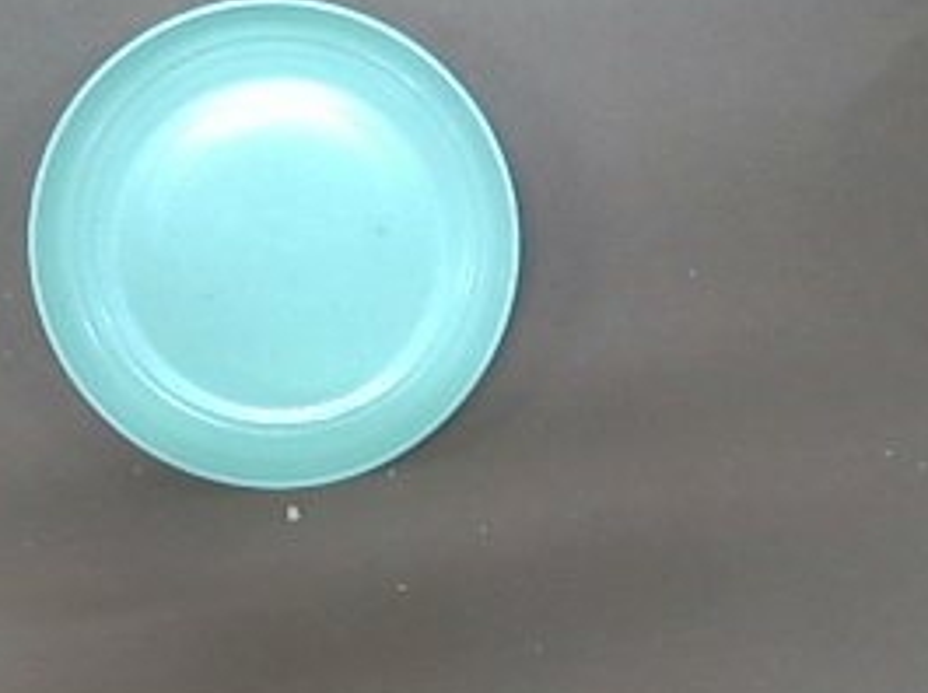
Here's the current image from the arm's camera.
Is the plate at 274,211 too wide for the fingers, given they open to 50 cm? no
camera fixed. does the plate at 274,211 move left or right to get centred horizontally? right
